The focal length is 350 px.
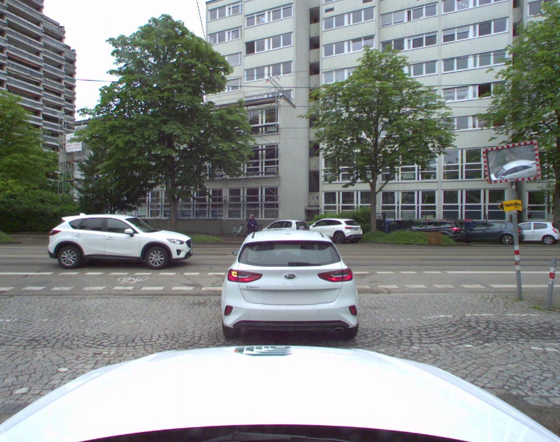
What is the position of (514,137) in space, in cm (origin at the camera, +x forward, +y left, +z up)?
(2974, -1926, 684)

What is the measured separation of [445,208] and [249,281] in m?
33.2

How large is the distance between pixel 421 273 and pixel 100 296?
27.6ft

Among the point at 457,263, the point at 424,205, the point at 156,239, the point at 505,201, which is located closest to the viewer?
the point at 505,201

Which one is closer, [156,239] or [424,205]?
[156,239]

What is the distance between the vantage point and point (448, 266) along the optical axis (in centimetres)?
1161

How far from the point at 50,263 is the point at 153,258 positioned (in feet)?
10.5

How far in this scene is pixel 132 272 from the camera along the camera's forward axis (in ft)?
32.5

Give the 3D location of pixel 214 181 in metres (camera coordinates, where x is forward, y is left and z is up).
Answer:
(32.30, 6.27, 3.72)

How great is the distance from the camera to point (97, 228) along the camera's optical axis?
444 inches

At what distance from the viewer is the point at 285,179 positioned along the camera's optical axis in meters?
30.5

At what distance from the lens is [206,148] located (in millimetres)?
21462

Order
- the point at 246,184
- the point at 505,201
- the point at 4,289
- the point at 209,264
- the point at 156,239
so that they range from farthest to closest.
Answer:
the point at 246,184 > the point at 209,264 > the point at 156,239 > the point at 4,289 > the point at 505,201

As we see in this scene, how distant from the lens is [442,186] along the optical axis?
33.3m

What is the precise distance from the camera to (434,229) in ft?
71.6

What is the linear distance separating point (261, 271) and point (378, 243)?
18.6 metres

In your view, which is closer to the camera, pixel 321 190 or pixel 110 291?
pixel 110 291

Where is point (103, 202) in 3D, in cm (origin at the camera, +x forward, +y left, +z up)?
(2514, 1332, 142)

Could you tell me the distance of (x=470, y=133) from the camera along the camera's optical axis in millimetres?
32465

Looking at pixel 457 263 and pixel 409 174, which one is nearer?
pixel 457 263

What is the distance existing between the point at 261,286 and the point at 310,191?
125 ft

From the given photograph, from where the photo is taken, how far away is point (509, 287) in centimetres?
870

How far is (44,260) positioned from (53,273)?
103cm
